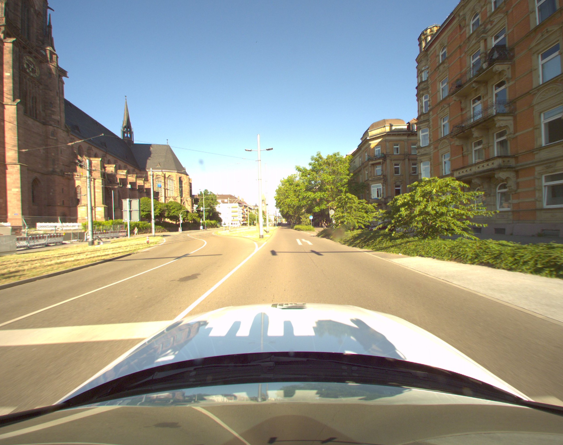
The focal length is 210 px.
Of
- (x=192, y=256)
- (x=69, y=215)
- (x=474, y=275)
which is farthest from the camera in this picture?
(x=69, y=215)

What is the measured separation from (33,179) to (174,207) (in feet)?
80.4

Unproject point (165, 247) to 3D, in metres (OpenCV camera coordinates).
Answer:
(-9.09, 1.95, 17.00)

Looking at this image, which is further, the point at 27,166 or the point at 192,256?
the point at 27,166

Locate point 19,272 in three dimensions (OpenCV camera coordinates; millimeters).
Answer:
(-10955, 2078, 9163)

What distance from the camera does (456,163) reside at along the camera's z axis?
18.9 metres

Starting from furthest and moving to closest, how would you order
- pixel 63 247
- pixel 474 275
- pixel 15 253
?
pixel 63 247, pixel 15 253, pixel 474 275

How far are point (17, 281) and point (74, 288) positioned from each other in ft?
9.45

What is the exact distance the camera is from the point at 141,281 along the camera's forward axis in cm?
629

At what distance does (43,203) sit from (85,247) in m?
31.4

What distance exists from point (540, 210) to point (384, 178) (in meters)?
23.3

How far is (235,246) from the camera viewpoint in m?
15.2

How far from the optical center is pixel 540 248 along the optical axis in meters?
5.57

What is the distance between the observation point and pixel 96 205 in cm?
4444

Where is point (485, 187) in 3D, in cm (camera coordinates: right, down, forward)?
(1570, -265, 1609)

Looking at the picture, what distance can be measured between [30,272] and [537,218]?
2651 centimetres

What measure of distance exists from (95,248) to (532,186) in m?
32.3

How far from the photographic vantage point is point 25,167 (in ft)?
113

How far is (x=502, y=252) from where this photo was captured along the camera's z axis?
6.24m

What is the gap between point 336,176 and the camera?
121 ft

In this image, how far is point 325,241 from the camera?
17431 millimetres

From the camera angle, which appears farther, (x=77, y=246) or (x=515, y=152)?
(x=77, y=246)

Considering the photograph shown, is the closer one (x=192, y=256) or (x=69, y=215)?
(x=192, y=256)
